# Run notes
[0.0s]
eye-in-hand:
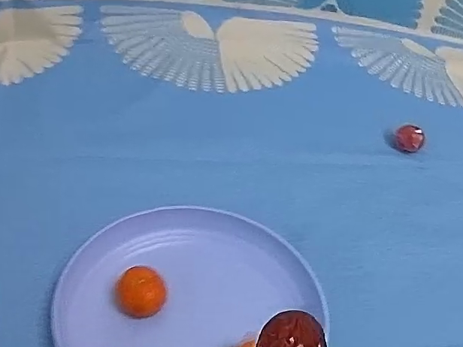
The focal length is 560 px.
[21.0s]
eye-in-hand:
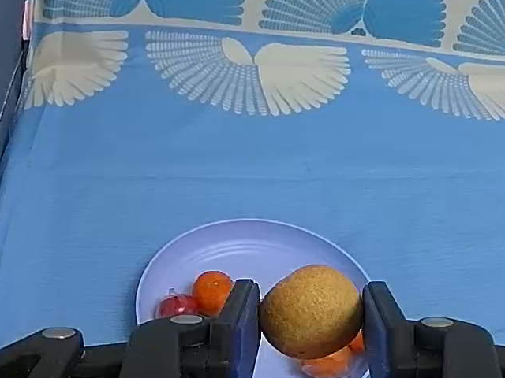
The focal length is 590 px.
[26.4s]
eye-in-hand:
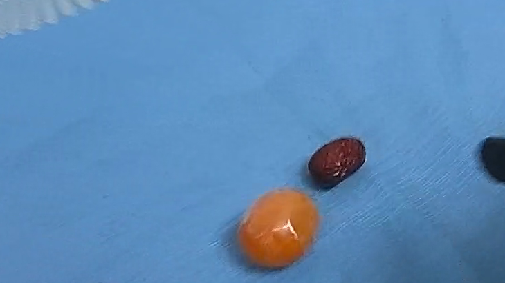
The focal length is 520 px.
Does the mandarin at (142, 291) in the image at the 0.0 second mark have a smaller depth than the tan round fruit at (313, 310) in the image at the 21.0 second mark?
no
